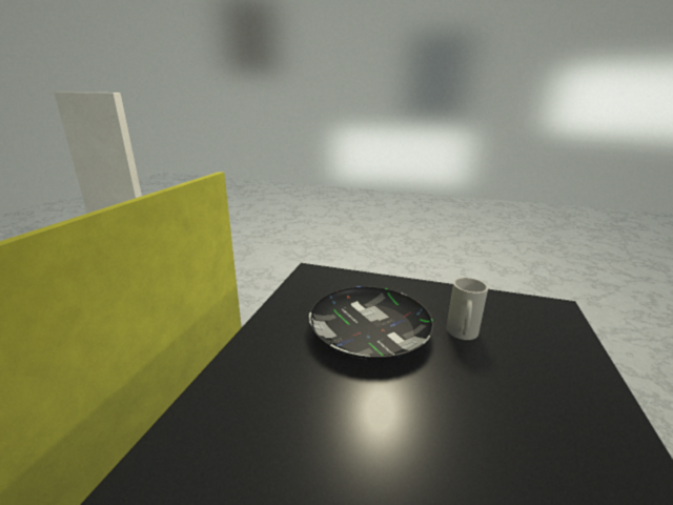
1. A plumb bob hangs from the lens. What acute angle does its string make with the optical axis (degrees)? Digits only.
66
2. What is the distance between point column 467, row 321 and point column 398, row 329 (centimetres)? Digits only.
15
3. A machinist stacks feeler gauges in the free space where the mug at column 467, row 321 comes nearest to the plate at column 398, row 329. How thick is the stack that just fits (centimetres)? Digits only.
4
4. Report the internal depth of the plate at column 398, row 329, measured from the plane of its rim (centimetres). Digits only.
3
